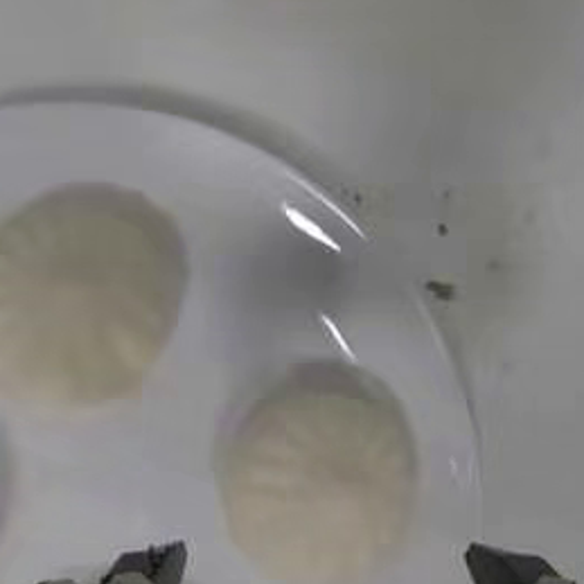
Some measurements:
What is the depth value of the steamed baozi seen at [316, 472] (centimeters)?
About 32.1 cm.

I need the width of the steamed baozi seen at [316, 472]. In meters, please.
It measures about 0.093 m.

